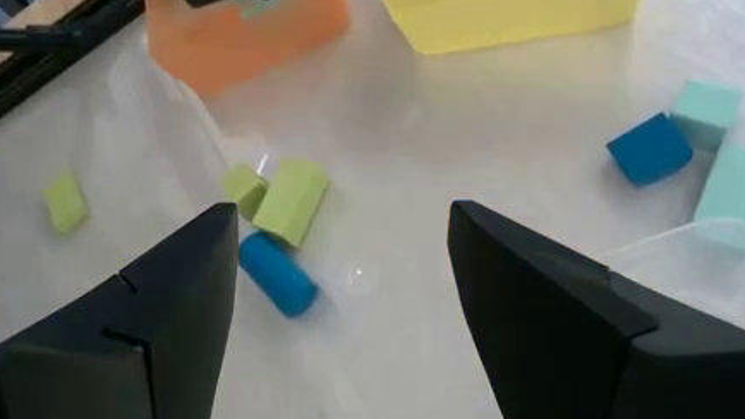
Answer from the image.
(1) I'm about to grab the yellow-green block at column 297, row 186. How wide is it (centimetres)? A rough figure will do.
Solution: I'd estimate 4 cm.
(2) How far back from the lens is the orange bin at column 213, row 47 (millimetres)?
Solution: It's 490 mm away.
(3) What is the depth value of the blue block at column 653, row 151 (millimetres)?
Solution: Around 340 mm.
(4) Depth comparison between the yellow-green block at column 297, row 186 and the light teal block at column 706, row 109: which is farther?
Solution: The yellow-green block, I'd say.
